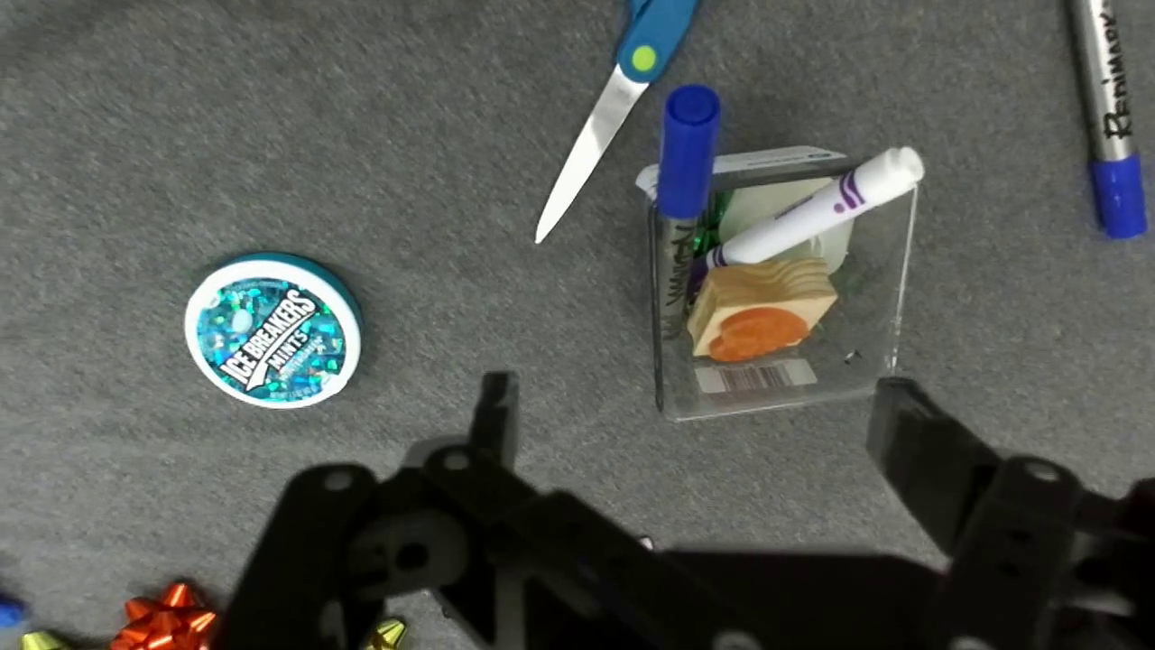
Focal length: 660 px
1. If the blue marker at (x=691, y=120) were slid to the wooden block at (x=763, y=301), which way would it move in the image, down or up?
down
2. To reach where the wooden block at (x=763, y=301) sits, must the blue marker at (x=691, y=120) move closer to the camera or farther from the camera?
farther
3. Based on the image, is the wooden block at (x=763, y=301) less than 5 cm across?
no
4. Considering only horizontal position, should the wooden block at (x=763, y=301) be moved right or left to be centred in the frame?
left
